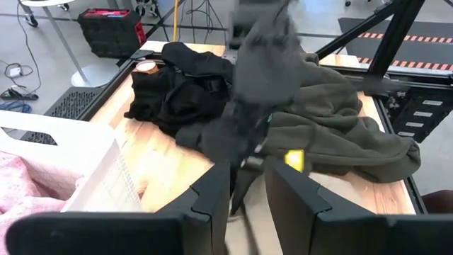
Please find the distance between the pink garment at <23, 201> and the gripper's fingertips. (Unit: cm)
Approximately 26.2 cm

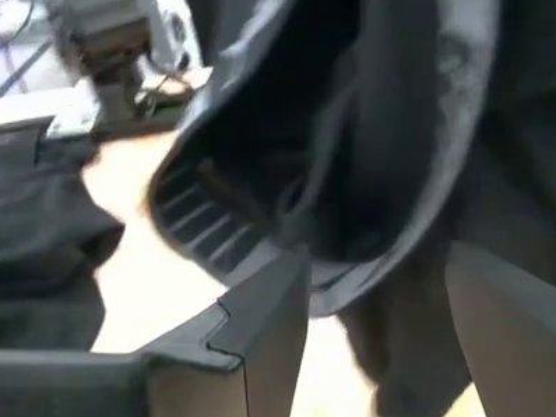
Please find the distance between the black garment at <7, 236> and the gripper's fingertips. (Unit: cm)
Approximately 32.1 cm

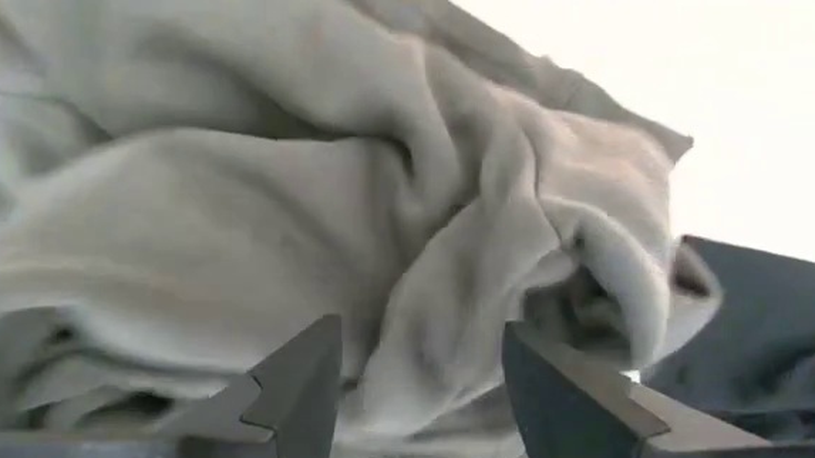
Please find the distance between the black fabric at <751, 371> and the gripper's fingertips. (Unit: cm)
Approximately 24.4 cm

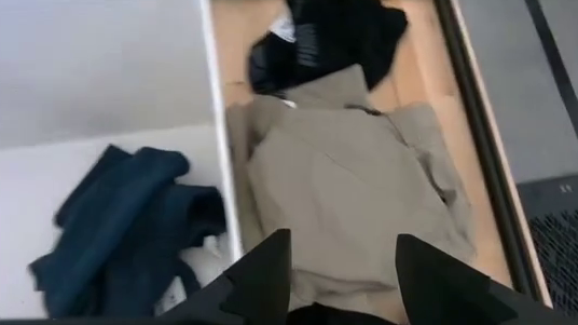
Please find the distance between the tan garment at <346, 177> and the gripper's fingertips. (Unit: cm)
Approximately 27.7 cm

